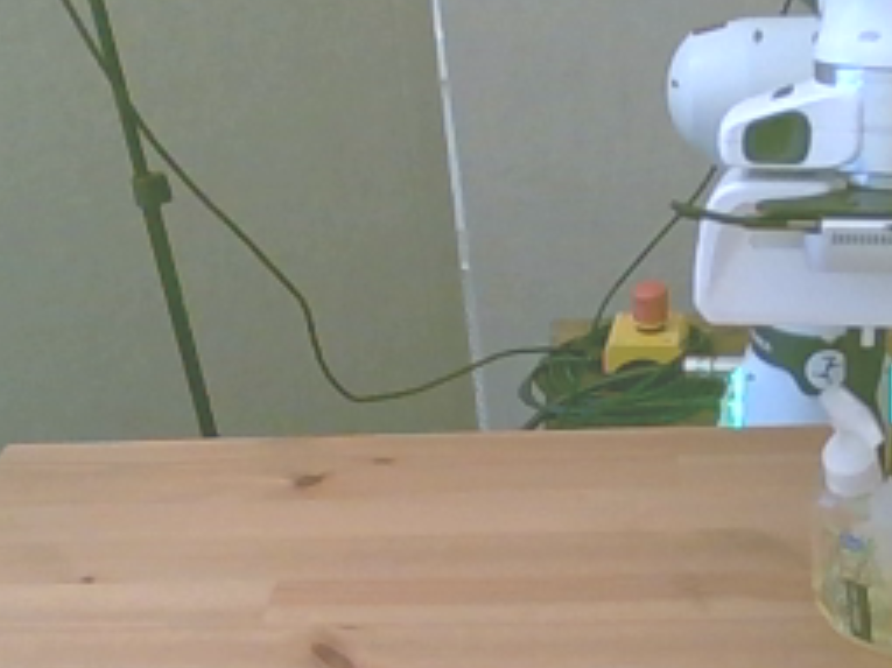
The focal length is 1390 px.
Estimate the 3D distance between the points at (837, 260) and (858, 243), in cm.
1.3
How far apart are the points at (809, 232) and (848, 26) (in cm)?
9.7
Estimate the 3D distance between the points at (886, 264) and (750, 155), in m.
0.09
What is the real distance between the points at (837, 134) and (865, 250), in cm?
6.3
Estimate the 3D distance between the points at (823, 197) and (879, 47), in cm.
7.3
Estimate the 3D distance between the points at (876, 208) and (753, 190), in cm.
5.7
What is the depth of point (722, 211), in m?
0.66
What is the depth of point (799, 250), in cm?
66.4
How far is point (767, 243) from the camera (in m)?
0.67
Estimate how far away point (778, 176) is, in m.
0.64
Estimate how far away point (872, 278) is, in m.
0.66
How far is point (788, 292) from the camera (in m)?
0.67
